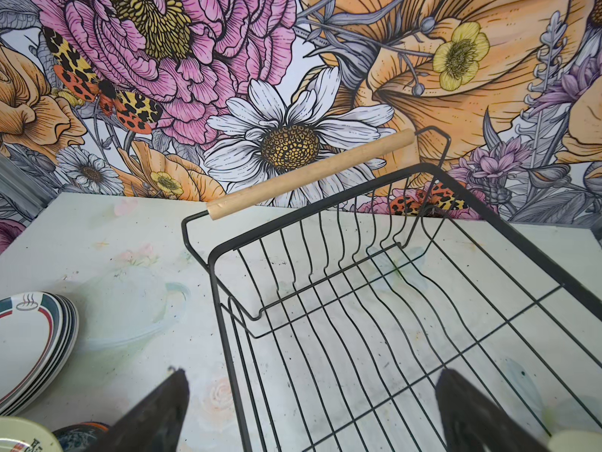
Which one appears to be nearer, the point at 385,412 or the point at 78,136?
the point at 385,412

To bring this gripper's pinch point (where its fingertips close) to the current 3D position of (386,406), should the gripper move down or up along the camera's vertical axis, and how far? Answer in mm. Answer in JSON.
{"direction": "down", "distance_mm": 156}

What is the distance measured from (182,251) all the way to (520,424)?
554mm

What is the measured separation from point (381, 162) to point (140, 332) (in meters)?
0.46

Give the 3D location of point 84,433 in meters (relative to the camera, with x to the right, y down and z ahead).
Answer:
(-0.259, 0.233, 0.303)

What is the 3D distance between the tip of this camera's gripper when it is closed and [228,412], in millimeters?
298

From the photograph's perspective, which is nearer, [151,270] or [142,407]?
[142,407]

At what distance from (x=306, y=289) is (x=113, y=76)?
1.368 feet

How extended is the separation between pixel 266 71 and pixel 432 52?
20.9cm

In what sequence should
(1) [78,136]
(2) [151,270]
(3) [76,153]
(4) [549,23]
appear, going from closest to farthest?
(4) [549,23]
(2) [151,270]
(1) [78,136]
(3) [76,153]

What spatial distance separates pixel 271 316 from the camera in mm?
389

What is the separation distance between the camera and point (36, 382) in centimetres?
33.4

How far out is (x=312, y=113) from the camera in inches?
15.14

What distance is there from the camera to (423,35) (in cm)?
29.5

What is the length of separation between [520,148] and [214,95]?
1.511 ft

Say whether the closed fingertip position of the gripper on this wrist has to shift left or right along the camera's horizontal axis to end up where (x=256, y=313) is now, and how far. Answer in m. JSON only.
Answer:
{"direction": "left", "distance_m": 0.073}

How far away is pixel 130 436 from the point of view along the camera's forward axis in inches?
2.39

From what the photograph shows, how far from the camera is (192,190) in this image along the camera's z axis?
555 millimetres

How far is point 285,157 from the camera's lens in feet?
1.48

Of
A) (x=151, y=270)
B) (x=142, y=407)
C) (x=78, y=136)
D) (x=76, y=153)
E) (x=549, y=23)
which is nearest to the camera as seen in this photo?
(x=142, y=407)

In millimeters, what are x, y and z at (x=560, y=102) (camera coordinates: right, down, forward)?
(332, -147, 315)

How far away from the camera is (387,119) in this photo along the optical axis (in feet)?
1.22

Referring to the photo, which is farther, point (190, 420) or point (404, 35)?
point (404, 35)

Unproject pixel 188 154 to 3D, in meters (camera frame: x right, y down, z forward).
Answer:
(-0.207, -0.120, 0.485)

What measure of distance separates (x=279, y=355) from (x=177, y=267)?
24.5cm

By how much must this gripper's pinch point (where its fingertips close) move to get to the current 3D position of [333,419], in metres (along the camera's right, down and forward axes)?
(0.038, 0.168, 0.208)

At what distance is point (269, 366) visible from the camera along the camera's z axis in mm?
345
